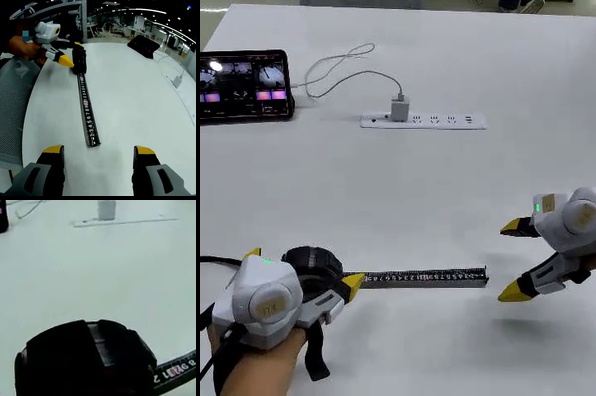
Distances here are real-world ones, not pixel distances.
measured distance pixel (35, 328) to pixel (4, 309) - 55 millimetres
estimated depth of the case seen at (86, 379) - 92 millimetres
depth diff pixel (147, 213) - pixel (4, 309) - 327 millimetres
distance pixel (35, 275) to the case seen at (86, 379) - 231 millimetres
